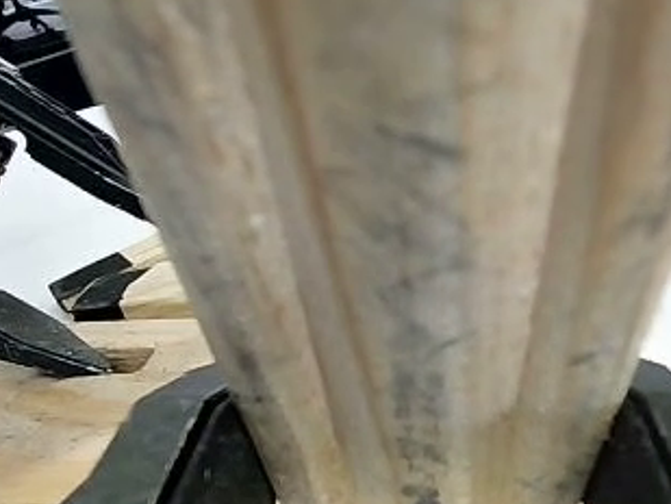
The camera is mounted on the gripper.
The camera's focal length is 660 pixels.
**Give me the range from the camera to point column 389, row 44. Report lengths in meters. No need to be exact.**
0.05 m

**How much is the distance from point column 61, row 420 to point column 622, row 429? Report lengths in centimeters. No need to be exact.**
20 cm

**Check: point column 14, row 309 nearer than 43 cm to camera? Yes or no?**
yes

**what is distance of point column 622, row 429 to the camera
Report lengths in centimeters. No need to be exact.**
7 cm

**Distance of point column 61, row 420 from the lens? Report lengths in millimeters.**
227 mm

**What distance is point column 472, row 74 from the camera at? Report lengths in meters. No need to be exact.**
0.05 m

